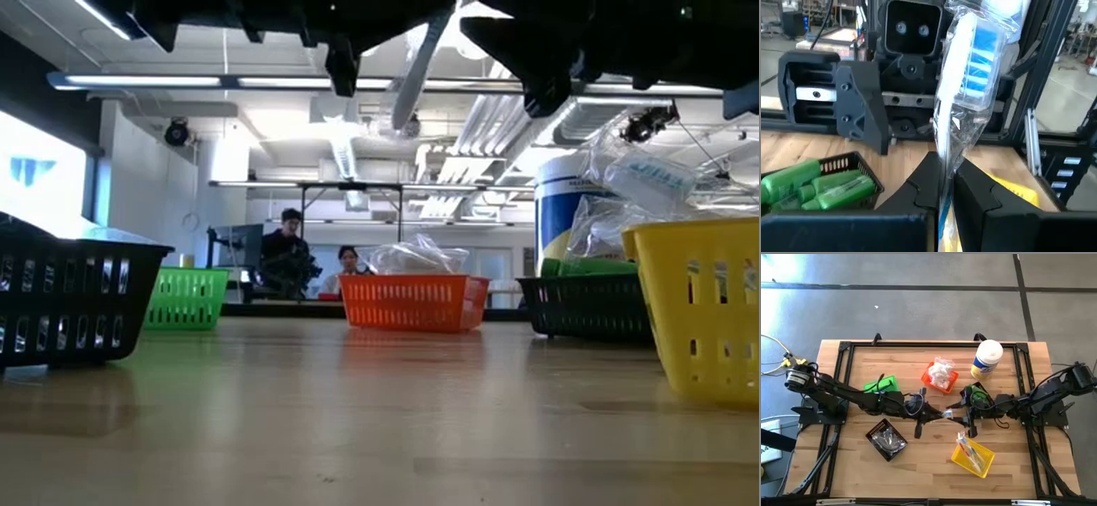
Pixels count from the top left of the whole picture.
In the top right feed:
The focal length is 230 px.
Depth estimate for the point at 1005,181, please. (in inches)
15.0 inches

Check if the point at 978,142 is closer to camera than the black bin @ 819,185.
no

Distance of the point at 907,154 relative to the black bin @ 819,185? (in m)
0.218 metres

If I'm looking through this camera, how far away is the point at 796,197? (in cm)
31.1 centimetres

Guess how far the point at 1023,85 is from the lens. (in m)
0.534 metres

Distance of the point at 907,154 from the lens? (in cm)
50.5 centimetres

